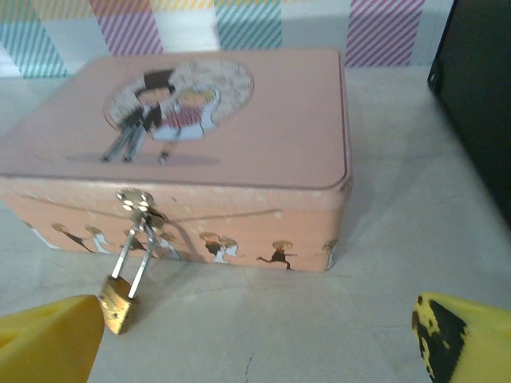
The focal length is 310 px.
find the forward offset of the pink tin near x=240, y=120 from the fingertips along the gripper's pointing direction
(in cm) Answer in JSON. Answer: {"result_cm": 14.3}
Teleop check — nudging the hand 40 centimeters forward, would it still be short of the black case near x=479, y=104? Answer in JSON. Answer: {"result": false}
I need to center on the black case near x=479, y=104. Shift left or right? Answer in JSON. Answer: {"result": "right"}
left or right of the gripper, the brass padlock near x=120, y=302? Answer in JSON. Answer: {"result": "left"}
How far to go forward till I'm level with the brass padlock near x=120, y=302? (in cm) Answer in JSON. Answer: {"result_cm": 7.8}
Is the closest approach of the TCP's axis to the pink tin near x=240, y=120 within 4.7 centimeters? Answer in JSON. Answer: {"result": true}
